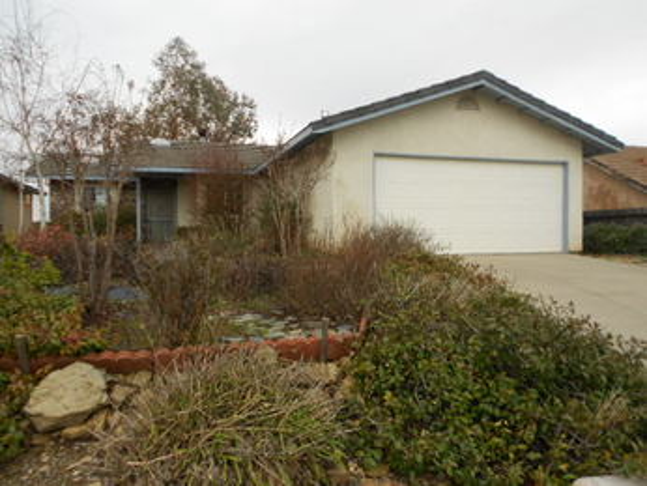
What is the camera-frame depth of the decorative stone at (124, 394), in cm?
350.0
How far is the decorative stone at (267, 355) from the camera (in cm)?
368.0
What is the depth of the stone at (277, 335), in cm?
390.0
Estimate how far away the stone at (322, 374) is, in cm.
358.0
